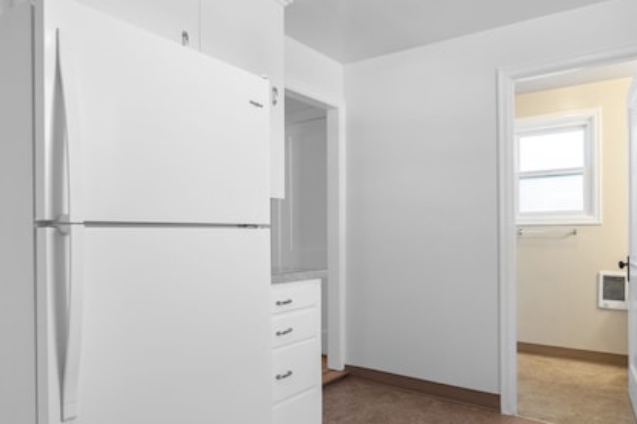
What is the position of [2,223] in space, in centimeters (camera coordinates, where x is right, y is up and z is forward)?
(-83, -3, 135)

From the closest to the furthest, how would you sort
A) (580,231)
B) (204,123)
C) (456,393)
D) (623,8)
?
(204,123)
(623,8)
(456,393)
(580,231)

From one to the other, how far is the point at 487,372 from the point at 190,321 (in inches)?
82.7

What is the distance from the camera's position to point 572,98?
4.01 metres

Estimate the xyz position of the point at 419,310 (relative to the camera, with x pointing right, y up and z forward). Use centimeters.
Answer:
(72, -69, 320)

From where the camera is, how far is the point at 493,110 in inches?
115

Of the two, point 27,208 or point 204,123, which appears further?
point 204,123

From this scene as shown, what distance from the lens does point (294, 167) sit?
4.43 metres

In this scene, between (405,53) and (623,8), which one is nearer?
(623,8)

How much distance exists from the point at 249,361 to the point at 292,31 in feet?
7.40

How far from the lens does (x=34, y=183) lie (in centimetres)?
125

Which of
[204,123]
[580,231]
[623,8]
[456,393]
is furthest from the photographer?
[580,231]

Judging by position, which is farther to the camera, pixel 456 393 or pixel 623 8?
pixel 456 393

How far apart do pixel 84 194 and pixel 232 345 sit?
71 cm

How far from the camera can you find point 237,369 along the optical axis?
5.49 feet

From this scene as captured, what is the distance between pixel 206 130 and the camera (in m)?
1.62

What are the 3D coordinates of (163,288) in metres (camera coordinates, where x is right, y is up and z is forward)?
(-0.46, -0.23, 1.46)

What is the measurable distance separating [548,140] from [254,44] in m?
2.94

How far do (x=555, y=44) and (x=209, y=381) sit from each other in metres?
2.61

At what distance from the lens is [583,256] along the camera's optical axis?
3.89 metres

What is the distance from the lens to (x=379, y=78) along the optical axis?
3504mm

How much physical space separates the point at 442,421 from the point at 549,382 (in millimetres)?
1187

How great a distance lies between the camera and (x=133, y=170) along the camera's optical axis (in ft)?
4.61
